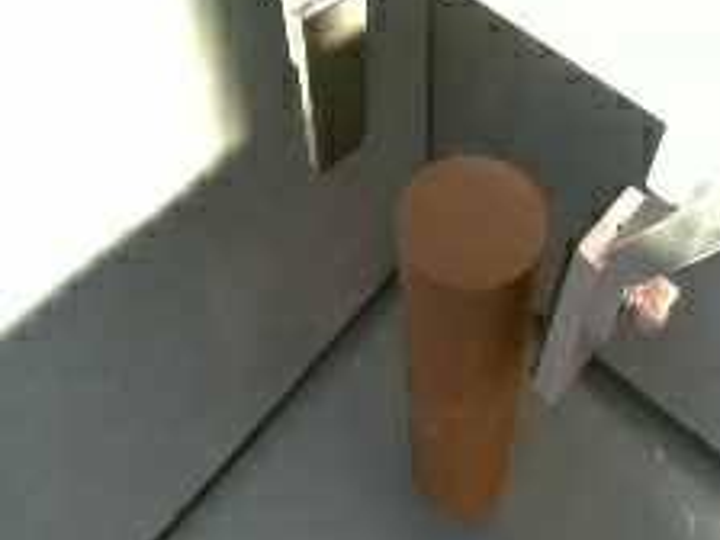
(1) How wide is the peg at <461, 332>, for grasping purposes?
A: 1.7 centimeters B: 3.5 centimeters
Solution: B: 3.5 centimeters
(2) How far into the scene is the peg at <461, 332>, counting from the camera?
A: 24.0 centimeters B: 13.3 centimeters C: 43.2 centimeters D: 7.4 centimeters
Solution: B: 13.3 centimeters
